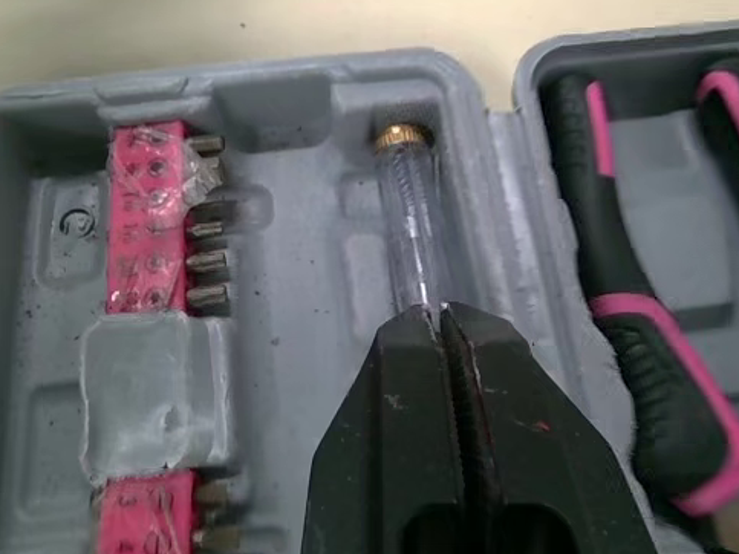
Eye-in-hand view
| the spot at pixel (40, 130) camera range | 5.6 inches |
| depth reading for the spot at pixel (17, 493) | 4.8 inches |
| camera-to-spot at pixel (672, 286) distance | 5.1 inches |
